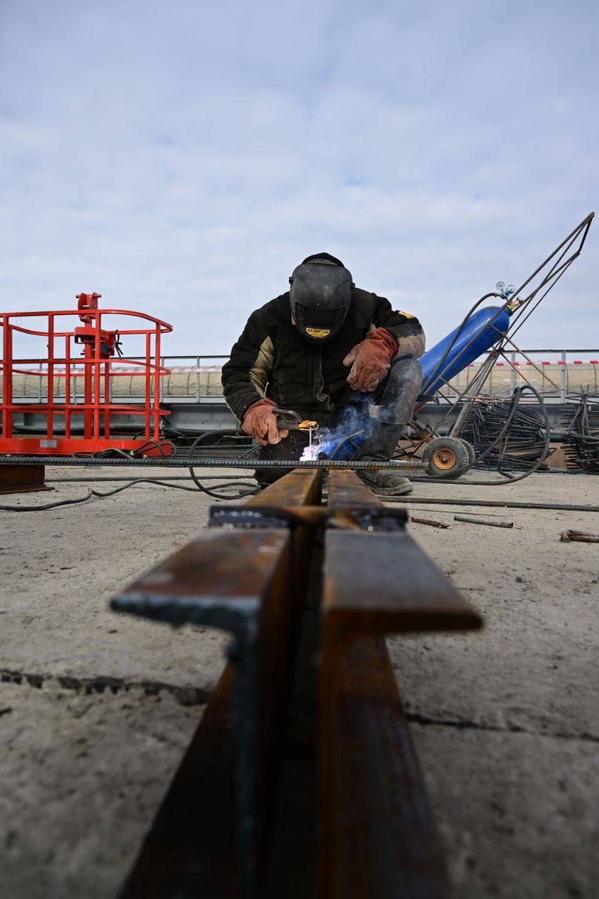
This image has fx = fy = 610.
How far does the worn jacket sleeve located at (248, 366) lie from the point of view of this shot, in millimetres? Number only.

2045

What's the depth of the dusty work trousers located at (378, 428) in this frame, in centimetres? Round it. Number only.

207

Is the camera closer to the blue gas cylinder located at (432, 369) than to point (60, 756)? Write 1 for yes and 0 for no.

0

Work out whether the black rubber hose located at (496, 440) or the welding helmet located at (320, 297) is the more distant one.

black rubber hose

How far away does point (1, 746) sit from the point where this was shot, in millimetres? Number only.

666

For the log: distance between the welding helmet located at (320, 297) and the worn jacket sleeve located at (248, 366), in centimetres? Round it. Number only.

39

